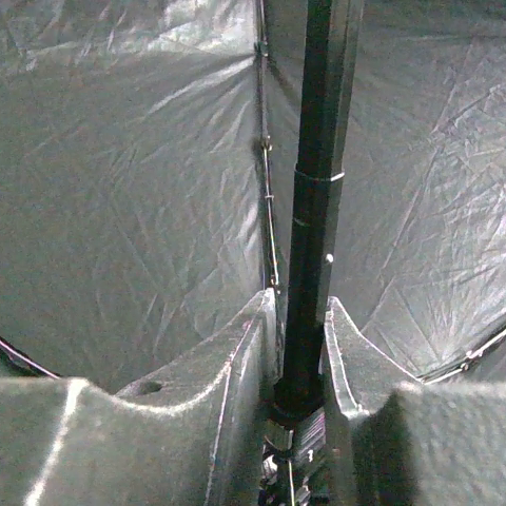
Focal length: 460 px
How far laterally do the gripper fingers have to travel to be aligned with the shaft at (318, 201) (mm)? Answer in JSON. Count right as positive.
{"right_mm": 7}
